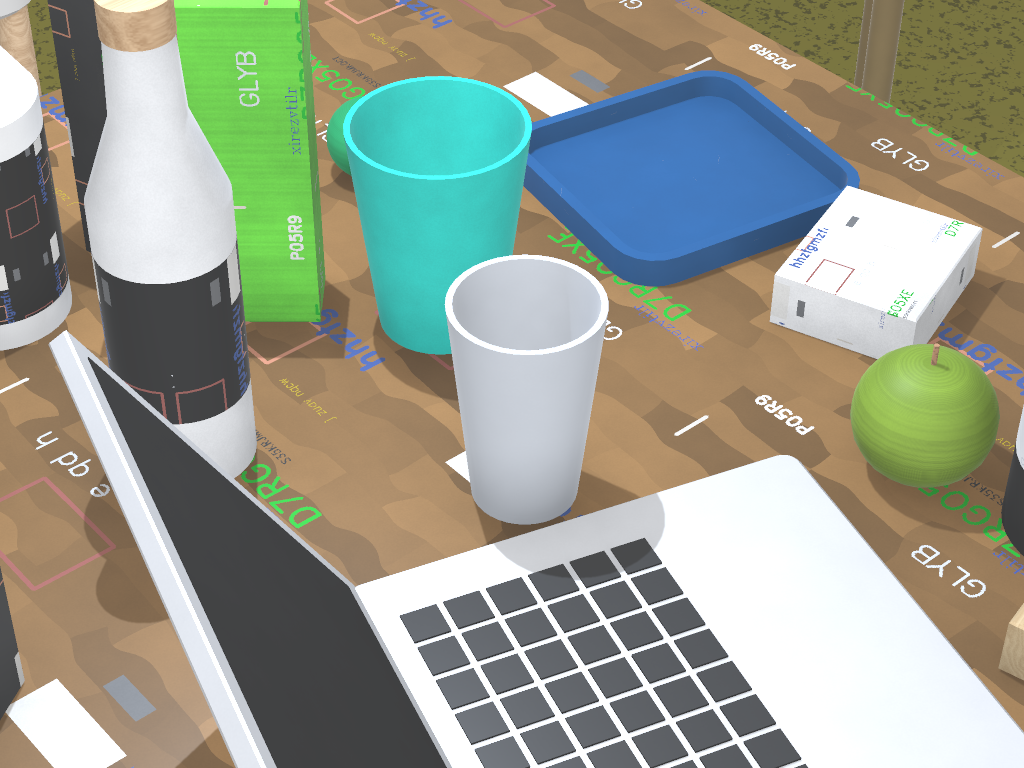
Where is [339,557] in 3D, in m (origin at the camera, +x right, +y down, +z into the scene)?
(-0.073, 0.074, 0.882)

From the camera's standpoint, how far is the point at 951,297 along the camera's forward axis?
3.308ft

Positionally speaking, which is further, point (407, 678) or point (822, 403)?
point (822, 403)

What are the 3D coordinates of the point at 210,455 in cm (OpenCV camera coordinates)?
(-13.1, 3.1, 90.3)

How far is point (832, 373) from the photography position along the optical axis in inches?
38.51

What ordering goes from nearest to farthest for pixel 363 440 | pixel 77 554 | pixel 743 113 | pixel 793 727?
pixel 793 727 → pixel 77 554 → pixel 363 440 → pixel 743 113

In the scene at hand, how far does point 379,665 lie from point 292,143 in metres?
0.268

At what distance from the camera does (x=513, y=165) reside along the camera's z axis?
0.925 m

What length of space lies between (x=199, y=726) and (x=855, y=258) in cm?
39.4

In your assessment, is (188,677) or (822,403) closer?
(188,677)

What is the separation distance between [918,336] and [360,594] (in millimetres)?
302

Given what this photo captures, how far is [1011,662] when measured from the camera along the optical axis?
828mm

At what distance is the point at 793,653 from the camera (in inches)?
32.49

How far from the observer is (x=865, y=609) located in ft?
2.769

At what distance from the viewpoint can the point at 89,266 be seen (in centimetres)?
103.9

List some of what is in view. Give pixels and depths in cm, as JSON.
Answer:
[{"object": "cup", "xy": [525, 389], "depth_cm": 83.9}]

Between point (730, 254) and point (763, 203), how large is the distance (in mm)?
53

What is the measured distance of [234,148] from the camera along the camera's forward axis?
94.0cm
